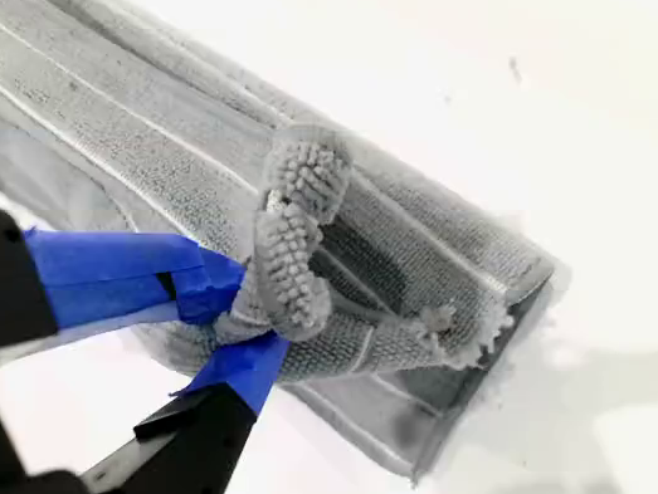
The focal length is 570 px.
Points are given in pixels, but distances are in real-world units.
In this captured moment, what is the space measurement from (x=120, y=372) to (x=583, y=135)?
23.5 cm

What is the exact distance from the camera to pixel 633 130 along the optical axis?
5.77 inches

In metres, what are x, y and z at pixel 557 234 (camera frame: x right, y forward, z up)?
(0.065, 0.162, 0.004)

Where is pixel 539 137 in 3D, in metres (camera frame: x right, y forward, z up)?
(0.058, 0.156, 0.030)

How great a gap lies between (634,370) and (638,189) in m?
0.05

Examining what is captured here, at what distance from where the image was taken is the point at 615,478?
0.554 ft

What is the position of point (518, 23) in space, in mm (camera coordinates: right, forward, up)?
(50, 149, 58)

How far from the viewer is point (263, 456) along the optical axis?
0.23 m

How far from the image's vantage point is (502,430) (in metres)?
0.18

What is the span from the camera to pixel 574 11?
0.472 feet

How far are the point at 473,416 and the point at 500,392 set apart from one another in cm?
1.2

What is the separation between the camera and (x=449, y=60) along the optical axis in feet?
0.53

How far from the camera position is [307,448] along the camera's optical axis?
0.21 metres

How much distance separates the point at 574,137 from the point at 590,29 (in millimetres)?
27

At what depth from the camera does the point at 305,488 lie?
8.69 inches

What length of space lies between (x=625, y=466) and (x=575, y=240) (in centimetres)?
6.9

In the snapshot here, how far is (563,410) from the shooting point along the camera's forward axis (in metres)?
0.17

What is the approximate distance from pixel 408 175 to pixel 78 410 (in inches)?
9.32
